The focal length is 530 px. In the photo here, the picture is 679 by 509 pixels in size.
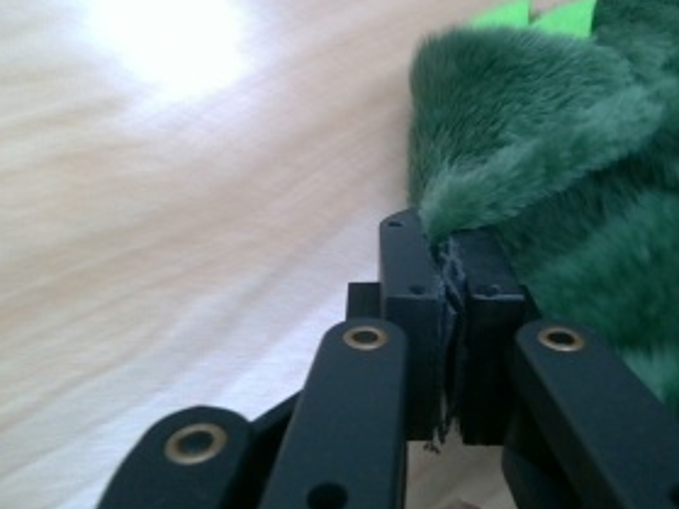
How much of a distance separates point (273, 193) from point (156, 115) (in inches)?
1.60

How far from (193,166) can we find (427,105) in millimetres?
61

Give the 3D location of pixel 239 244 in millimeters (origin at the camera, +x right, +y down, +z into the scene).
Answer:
(-23, -2, 126)

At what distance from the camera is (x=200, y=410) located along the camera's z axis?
0.065 meters

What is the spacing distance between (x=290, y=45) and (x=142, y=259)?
3.09 inches

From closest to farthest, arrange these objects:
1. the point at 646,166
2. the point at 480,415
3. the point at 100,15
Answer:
1. the point at 480,415
2. the point at 646,166
3. the point at 100,15

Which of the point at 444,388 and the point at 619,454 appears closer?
the point at 619,454

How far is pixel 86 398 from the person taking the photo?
109 millimetres

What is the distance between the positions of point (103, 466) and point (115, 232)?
51 millimetres

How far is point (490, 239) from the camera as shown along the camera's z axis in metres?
0.088

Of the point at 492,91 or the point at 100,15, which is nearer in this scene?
the point at 492,91

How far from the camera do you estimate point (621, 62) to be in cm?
10.9

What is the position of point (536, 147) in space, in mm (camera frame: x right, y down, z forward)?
(35, -19, 92)

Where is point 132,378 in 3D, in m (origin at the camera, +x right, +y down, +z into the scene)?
(-0.042, 0.025, 0.111)

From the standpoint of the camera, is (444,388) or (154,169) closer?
(444,388)

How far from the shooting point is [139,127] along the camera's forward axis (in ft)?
0.464

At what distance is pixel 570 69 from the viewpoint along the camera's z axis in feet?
0.359

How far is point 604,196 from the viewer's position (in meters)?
0.112

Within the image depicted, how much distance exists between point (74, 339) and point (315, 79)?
0.091 m

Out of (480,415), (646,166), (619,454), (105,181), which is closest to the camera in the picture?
(619,454)

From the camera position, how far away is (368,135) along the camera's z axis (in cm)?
14.2

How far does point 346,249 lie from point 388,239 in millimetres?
32

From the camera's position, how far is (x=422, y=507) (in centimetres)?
10.0
